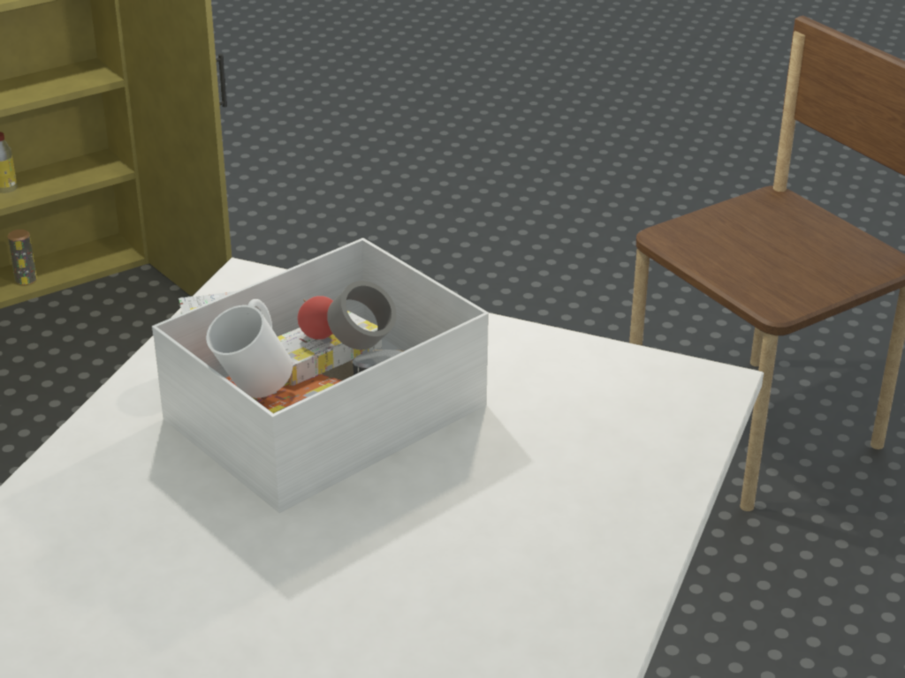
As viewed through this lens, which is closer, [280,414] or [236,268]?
[280,414]

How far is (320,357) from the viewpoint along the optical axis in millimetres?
2391

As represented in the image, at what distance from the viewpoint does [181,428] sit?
7.880 feet

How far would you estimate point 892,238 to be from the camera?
420.6 centimetres

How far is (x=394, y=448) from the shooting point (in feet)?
7.77

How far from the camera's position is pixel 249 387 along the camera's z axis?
2.30 m

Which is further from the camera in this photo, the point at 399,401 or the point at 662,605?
the point at 399,401

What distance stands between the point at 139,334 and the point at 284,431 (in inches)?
66.83

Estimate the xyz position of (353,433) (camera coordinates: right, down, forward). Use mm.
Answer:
(-142, 136, 2291)

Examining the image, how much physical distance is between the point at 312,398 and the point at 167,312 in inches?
69.39

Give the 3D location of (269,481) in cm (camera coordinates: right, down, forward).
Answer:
(-25.7, 20.1, 224.0)

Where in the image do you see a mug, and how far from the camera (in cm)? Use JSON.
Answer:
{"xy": [256, 360], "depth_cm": 226.0}

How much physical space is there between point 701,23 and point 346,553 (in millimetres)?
3678

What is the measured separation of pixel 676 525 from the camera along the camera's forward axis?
7.340 feet

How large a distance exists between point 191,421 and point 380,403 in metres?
0.29

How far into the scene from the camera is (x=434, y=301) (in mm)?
2475

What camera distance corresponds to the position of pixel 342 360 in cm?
242.7

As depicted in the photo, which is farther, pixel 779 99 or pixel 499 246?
pixel 779 99
